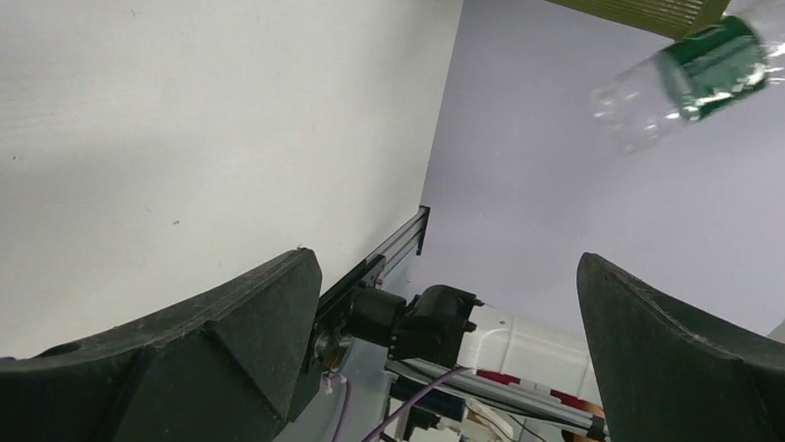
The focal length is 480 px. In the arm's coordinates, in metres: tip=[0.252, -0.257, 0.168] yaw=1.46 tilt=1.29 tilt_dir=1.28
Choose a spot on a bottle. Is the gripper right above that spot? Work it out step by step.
Bottle: pixel (744, 53)
Spot straight below the gripper: (24, 139)
Offset right in the image ≈ 0.255 m
Offset up in the image ≈ -0.109 m (as if seen from straight overhead; perspective puts the point's pixel above the landing spot)
Image right, in the arm's axes = (cos(yaw), sin(yaw)) = (cos(1.46), sin(1.46)) = (0.111, 0.994)
Image up, in the arm's axes = (-sin(yaw), cos(yaw)) = (-0.994, 0.111)
Move = offset right × image right + offset up × image up = 0.255 × (0.111, 0.994) + (-0.109) × (-0.994, 0.111) = (0.137, 0.241) m
Target = tip + move = (0.252, -0.257) + (0.137, 0.241) = (0.389, -0.016) m
Distance to move = √(0.137² + 0.241²) = 0.277 m
Lined up (within 0.02 m)? 0.277 ≥ 0.02, so no
